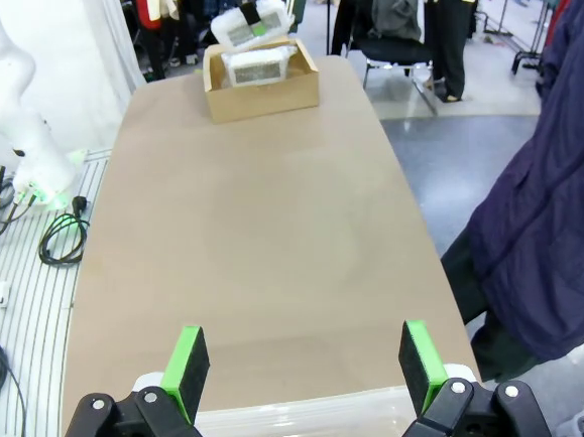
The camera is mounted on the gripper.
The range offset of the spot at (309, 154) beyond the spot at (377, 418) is 12.1 inches.
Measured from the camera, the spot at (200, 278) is 21.5 inches away.
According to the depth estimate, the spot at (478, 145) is 80.3 inches from the camera.
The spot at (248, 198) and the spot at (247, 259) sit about 4.9 inches from each other.
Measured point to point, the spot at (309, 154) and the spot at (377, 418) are 19.0 inches apart.
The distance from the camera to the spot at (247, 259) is 22.1 inches.
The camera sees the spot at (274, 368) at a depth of 17.8 inches.
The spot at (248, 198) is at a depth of 25.2 inches.
